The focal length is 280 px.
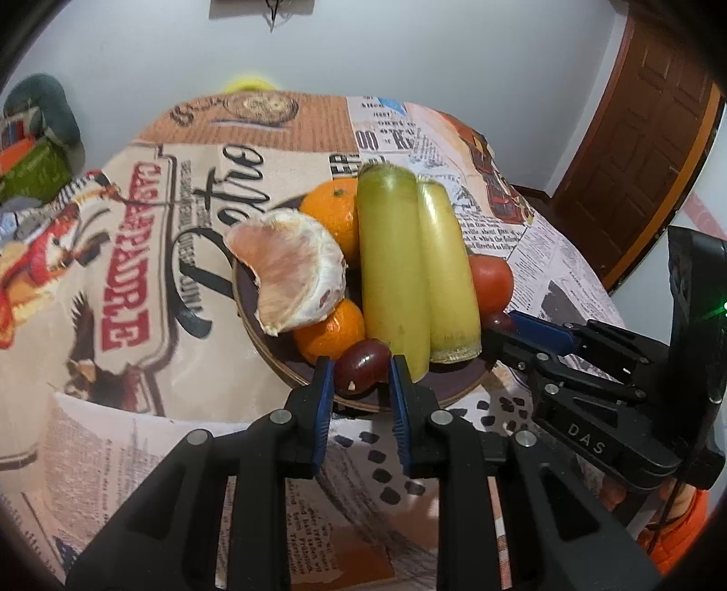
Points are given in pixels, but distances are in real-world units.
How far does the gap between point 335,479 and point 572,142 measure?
2.322 m

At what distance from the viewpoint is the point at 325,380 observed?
98mm

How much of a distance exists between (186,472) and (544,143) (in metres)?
2.156

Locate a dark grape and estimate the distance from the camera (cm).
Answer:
(361, 366), 11.3 cm

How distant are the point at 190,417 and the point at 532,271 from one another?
0.317 meters

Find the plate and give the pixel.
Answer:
(363, 402)

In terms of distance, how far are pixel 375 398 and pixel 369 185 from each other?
0.344ft

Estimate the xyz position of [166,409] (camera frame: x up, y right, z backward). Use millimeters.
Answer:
(-65, -111, -117)

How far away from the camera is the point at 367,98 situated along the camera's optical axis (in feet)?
1.450

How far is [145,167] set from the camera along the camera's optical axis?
0.230 m

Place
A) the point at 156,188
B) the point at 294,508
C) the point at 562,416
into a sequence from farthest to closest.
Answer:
the point at 156,188 → the point at 294,508 → the point at 562,416

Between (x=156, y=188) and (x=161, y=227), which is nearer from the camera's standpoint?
(x=161, y=227)

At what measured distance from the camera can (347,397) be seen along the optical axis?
0.416ft

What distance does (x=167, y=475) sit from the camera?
46mm

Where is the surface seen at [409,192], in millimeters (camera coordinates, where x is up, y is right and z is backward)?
(50, 22, -132)

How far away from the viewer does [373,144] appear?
368 millimetres

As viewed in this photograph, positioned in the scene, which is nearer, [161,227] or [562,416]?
[562,416]

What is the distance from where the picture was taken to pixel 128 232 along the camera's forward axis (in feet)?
0.588

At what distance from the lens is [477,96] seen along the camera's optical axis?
3.639 feet
